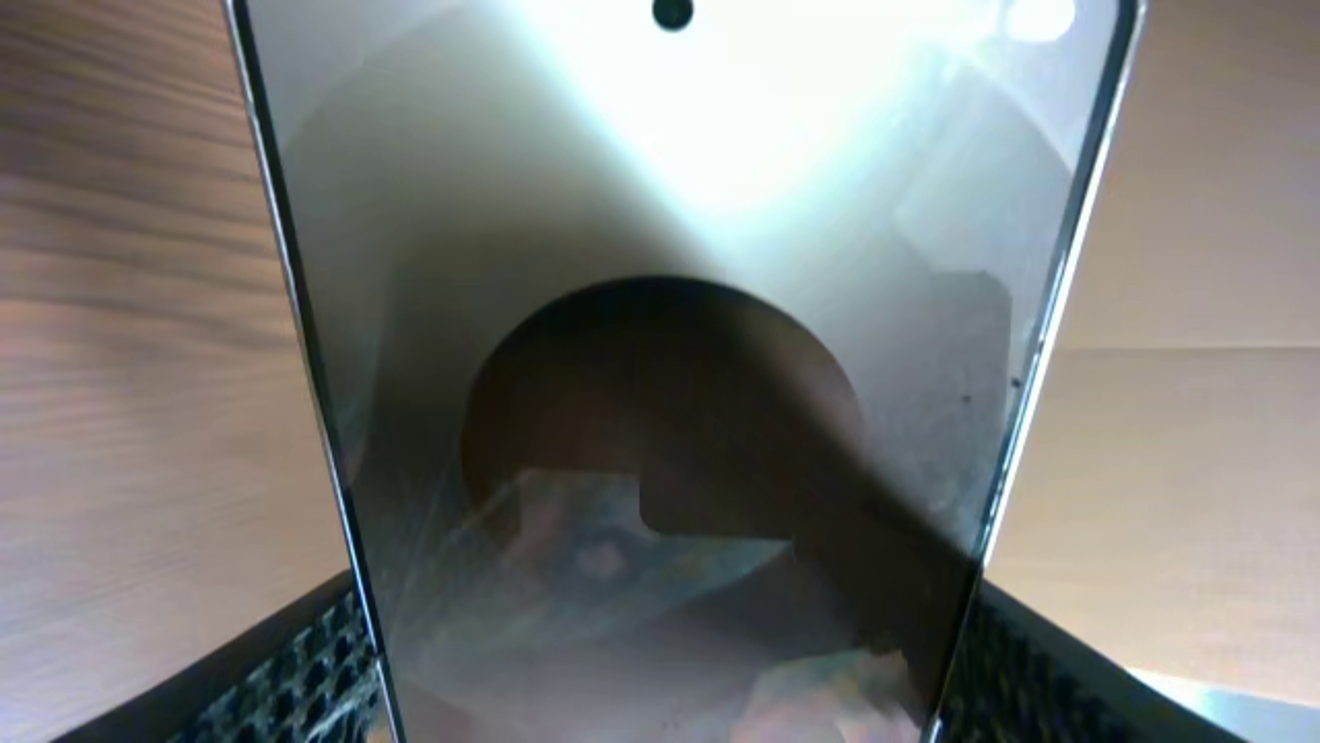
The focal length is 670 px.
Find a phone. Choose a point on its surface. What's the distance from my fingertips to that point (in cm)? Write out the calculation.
Where the fingertips would meet: at (659, 609), depth: about 9.5 cm
Phone: at (681, 225), depth: about 6.7 cm
Ahead = object depth - fingertip depth = 6.7 - 9.5 = -2.8 cm
Right of the fingertips: about 0.3 cm
Down from the fingertips: about -4.8 cm
Distance = sqrt(ahead^2 + right^2 + down^2) = sqrt((-2.8)^2 + 0.3^2 + (-4.8)^2) = 5.6 cm
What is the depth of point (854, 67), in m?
0.060
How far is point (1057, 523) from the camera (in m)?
0.836
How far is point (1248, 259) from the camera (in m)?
0.728
